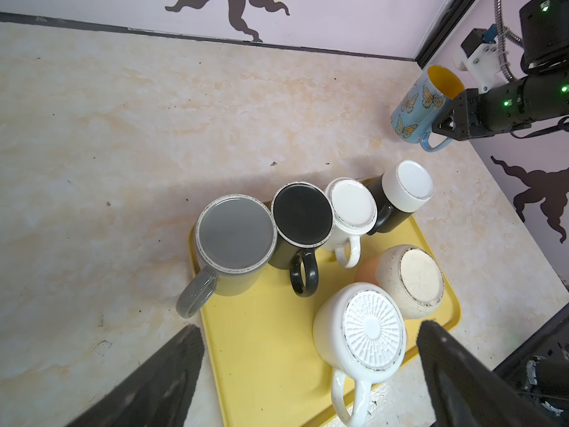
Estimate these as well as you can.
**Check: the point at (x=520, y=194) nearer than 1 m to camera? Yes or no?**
Yes.

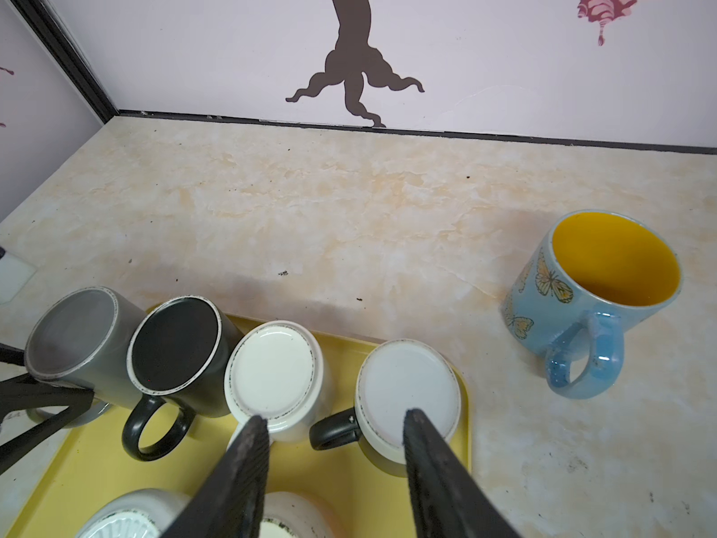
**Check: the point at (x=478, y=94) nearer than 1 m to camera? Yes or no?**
Yes.

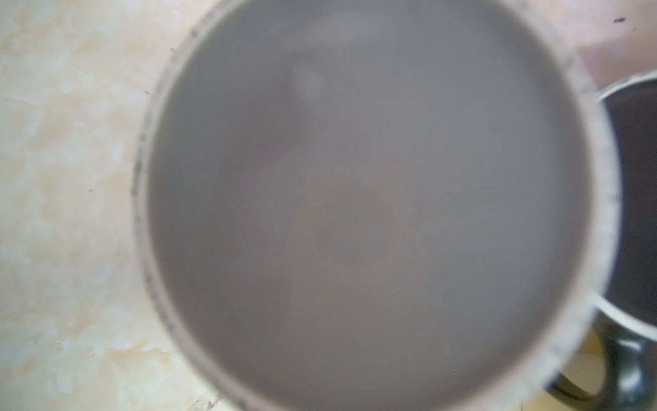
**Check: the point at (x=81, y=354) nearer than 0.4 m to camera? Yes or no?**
Yes.

